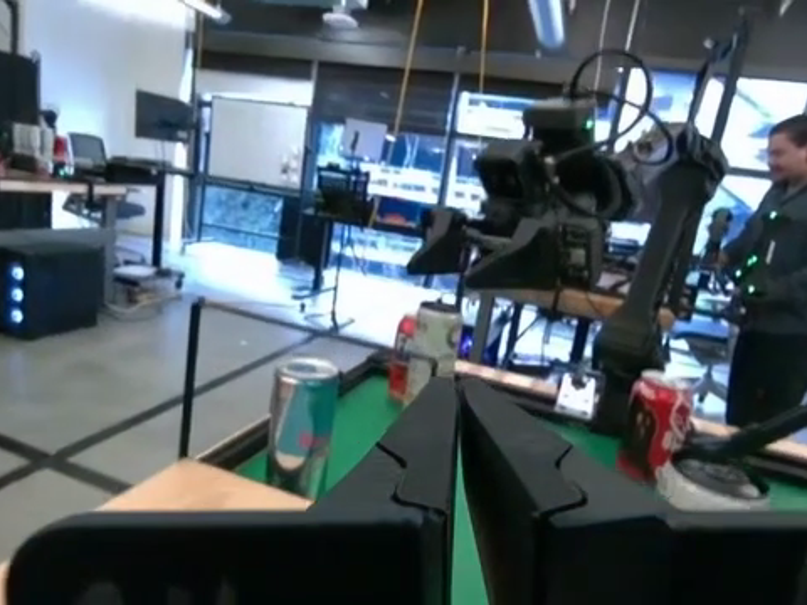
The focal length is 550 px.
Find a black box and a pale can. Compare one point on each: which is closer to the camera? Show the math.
Black box: at (51, 274), depth: about 276.5 cm
Pale can: at (439, 318), depth: about 66.4 cm
Compare the depths: 66.4 < 276.5
Closer: pale can
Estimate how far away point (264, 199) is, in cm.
414.0
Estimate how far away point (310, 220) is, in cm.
401.2
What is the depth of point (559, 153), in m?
0.503
